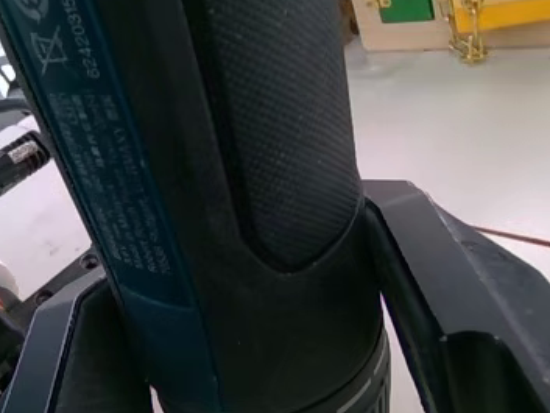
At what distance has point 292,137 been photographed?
64mm

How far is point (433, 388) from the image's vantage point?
0.208ft

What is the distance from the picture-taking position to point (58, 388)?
0.207 feet

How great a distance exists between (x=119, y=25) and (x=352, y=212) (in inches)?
1.40

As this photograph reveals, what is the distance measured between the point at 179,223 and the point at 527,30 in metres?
0.429

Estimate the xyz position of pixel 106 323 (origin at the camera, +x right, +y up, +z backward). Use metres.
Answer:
(-0.022, -0.015, -0.077)

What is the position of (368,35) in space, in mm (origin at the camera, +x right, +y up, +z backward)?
(75, 139, -510)

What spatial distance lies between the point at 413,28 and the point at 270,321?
1.478 ft

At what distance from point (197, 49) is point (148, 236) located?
20 millimetres

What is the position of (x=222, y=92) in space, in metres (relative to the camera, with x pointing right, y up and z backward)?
(-0.005, 0.011, -0.058)

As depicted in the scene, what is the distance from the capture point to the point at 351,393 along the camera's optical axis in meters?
0.081

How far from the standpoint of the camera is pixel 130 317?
0.243 ft

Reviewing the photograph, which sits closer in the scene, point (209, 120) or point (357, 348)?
point (209, 120)

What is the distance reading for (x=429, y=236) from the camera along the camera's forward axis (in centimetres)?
7.1

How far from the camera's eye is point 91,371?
0.069 m

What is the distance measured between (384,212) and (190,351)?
2.9 cm

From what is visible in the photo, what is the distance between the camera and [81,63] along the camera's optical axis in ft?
0.180

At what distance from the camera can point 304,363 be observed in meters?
0.075

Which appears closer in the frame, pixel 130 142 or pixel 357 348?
pixel 130 142
